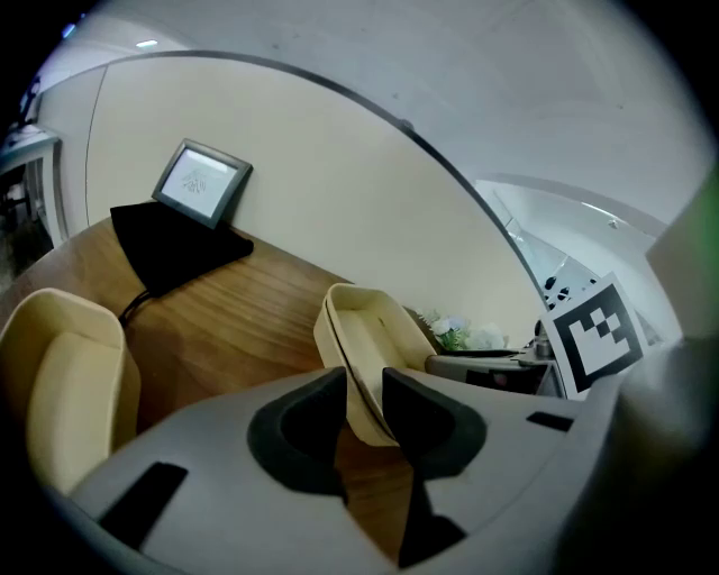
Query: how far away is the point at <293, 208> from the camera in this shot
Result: 24.1 centimeters
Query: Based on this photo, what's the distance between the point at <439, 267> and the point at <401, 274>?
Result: 8.0 centimeters
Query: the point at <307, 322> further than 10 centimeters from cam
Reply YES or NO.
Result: YES
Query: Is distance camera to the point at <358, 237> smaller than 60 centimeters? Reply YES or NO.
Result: YES
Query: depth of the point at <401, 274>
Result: 32.1 centimeters
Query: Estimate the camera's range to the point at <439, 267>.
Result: 32.0 centimeters
